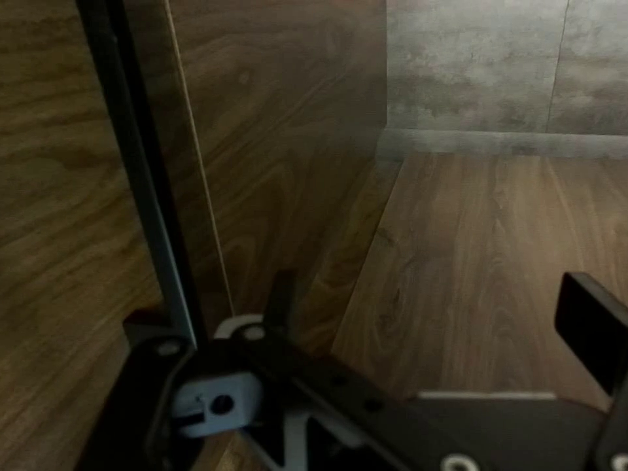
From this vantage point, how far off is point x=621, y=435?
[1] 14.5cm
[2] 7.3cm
2
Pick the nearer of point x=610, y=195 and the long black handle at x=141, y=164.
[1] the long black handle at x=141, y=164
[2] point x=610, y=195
1
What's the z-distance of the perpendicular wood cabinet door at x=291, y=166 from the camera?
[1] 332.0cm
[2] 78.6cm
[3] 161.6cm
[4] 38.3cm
4
